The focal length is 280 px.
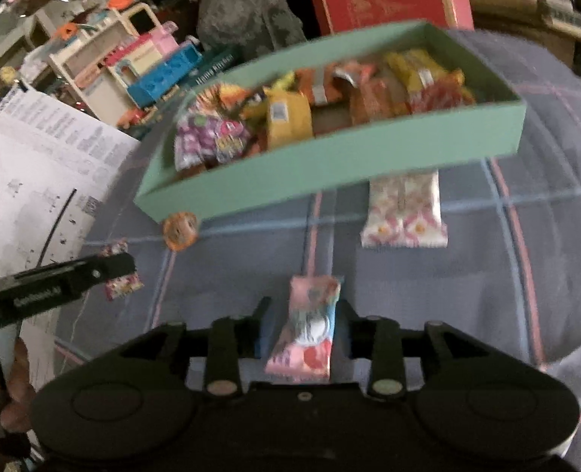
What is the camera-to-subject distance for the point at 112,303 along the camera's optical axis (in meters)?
0.280

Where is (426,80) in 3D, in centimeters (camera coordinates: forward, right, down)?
(24.8, 14.6, -17.1)

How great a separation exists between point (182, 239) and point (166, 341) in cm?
21.2

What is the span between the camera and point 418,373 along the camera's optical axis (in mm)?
134

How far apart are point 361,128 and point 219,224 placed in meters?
0.162

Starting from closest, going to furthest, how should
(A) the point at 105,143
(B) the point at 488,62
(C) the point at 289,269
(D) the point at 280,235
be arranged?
(C) the point at 289,269
(D) the point at 280,235
(B) the point at 488,62
(A) the point at 105,143

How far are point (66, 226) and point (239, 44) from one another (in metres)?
0.882

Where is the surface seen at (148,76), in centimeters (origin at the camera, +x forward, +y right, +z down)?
(71.6, -46.3, -51.2)

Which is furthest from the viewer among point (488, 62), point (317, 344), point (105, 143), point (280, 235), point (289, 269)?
point (105, 143)

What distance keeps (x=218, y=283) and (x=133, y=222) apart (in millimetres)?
200

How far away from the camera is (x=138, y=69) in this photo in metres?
0.722

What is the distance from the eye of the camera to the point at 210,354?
0.226ft

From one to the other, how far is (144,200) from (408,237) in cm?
24.7

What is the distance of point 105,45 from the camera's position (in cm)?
62.7

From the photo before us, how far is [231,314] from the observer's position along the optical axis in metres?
0.216

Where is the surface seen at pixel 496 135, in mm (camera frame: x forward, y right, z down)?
(175, 168, -84)

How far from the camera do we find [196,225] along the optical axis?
0.273 meters

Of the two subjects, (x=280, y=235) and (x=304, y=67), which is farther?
(x=304, y=67)

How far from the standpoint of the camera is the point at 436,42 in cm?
27.5

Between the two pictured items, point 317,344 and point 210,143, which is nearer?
point 317,344

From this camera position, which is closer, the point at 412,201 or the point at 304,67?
the point at 412,201

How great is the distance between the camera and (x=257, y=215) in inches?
10.25

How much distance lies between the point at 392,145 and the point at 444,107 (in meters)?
0.067
